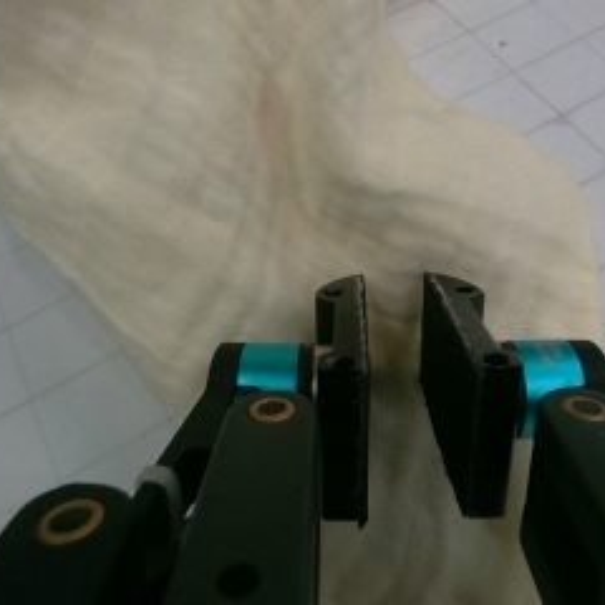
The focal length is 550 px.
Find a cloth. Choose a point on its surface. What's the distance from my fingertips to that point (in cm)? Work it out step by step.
Where the fingertips would meet: at (380, 334), depth ≈ 11.2 cm
Cloth: at (220, 155), depth ≈ 12.0 cm
Forward = object depth - fingertip depth = 12.0 - 11.2 = 0.8 cm
Right of the fingertips ≈ -3.4 cm
Down from the fingertips ≈ -3.9 cm
Straight-line distance = sqrt(forward^2 + right^2 + down^2) = sqrt(0.8^2 + (-3.4)^2 + (-3.9)^2) = 5.2 cm
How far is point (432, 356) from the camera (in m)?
0.090
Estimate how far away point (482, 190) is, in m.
0.106
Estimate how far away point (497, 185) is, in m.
0.108
